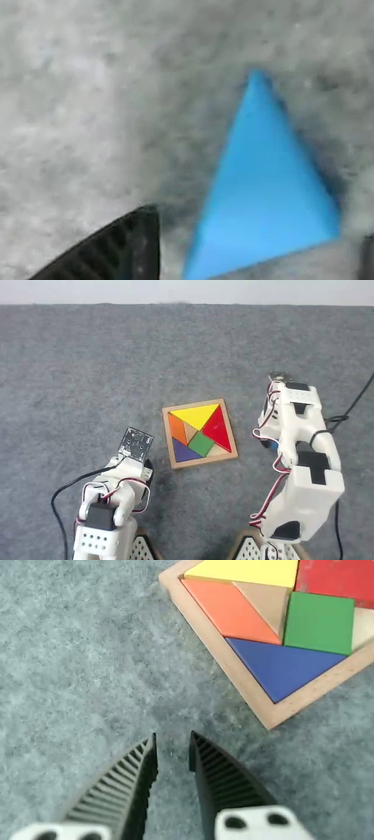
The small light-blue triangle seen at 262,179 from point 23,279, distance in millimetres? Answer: 61 mm.
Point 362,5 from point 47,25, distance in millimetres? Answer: 51 mm.
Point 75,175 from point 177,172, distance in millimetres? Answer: 20 mm.
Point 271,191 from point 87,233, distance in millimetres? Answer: 41 mm.
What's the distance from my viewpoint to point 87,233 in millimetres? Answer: 123 mm.
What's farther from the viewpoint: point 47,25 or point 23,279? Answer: Point 23,279.
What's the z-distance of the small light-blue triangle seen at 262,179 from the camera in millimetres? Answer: 105 mm.
